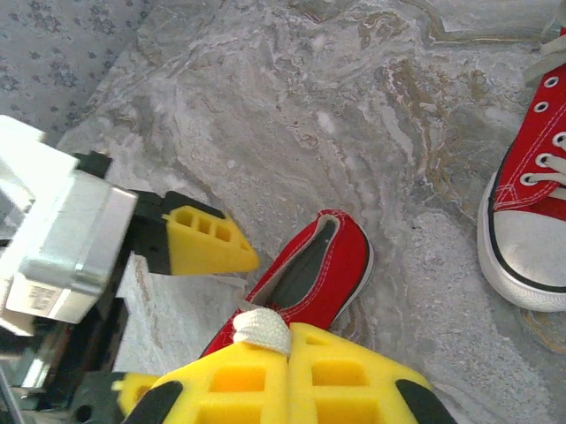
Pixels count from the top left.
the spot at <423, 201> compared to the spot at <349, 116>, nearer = spot at <423, 201>
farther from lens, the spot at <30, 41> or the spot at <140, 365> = spot at <30, 41>
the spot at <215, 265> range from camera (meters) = 0.226
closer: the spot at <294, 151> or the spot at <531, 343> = spot at <531, 343>
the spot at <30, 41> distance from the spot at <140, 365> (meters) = 0.526
